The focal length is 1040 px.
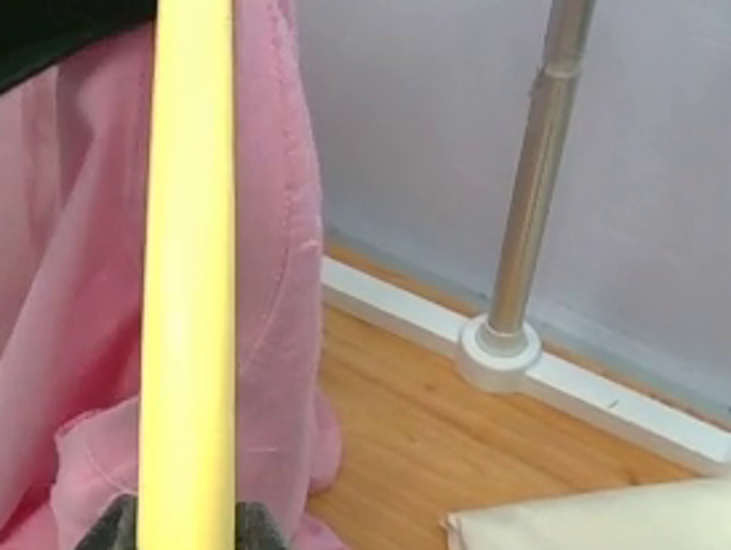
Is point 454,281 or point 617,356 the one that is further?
point 454,281

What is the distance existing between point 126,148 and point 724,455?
54.2cm

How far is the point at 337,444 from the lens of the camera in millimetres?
687

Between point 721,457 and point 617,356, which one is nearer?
point 721,457

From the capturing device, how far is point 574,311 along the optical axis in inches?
32.43

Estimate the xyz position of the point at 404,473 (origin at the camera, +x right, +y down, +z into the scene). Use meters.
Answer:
(0.025, 0.131, 0.683)

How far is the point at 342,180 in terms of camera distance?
2.918 feet

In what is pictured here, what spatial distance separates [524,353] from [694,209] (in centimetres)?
14.6

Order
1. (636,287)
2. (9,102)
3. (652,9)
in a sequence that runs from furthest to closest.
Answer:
(636,287), (652,9), (9,102)

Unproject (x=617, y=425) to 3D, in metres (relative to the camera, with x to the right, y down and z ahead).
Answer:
(0.170, 0.104, 0.725)

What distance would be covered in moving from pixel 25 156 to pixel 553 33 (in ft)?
1.12

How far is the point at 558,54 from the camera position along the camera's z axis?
0.58m

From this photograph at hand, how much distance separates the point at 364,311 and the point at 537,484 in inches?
7.57

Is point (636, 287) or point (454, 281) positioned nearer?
point (636, 287)

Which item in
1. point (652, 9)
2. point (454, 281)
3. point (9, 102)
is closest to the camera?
point (9, 102)

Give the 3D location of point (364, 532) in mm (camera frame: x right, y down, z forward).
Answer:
(-1, 161, 641)

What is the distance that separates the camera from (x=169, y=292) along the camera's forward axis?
13.1 cm

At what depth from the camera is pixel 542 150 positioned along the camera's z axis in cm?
62.3

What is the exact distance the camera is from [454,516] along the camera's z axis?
64.1cm

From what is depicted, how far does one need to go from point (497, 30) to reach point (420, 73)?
2.89 inches

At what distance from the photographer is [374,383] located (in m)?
0.75

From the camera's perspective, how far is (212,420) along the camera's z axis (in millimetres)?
123

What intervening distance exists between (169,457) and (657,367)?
72.3cm
